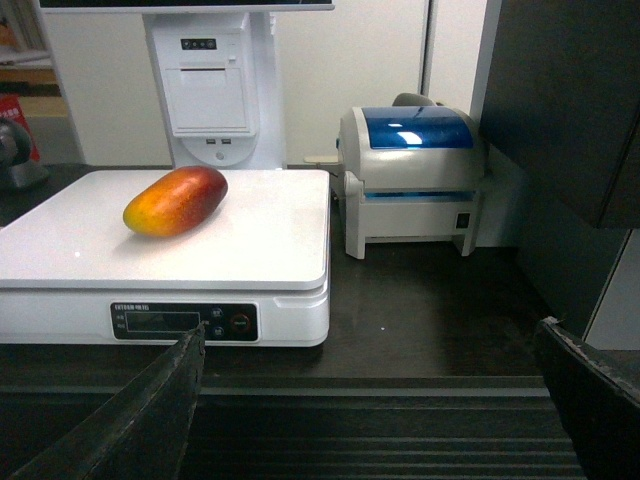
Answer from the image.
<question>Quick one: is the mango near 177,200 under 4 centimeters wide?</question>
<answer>no</answer>
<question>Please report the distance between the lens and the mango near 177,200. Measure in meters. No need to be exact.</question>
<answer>0.39 meters</answer>
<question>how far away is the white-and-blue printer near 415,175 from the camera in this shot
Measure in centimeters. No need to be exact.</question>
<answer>48 centimeters</answer>
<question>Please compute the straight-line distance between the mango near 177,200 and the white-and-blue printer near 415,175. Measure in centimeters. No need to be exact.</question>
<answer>27 centimeters</answer>
